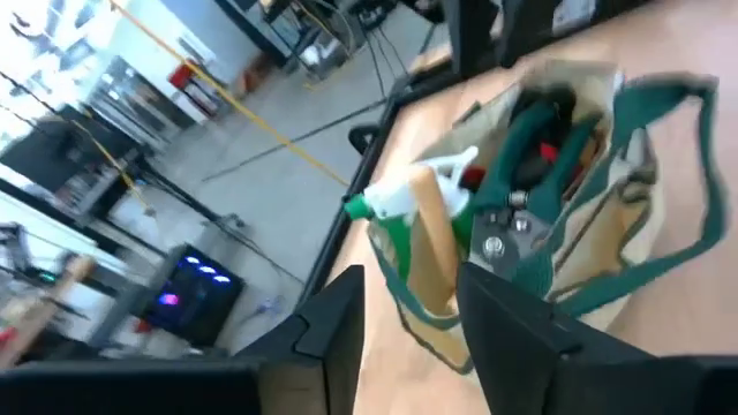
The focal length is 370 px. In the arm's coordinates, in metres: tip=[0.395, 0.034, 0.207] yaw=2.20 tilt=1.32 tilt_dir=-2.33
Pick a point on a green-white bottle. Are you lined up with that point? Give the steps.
Green-white bottle: pixel (393, 193)
Going straight down, the gripper lands: below the picture
Error right in the picture ≈ -0.033 m
Error up in the picture ≈ 0.134 m
Picture right, in the arm's axes = (cos(yaw), sin(yaw)) = (cos(2.20), sin(2.20)) = (-0.589, 0.808)
Picture up, in the arm's axes = (-sin(yaw), cos(yaw)) = (-0.808, -0.589)
Move = error right · picture right + error up · picture up = -0.033 · (-0.589, 0.808) + 0.134 · (-0.808, -0.589) = (-0.089, -0.106) m
Goal = tip + move = (0.395, 0.034) + (-0.089, -0.106) = (0.306, -0.072) m
Length of the move = √((-0.089)² + (-0.106)²) = 0.138 m
Lined up (within 0.02 m)? 0.138 ≥ 0.02, so no
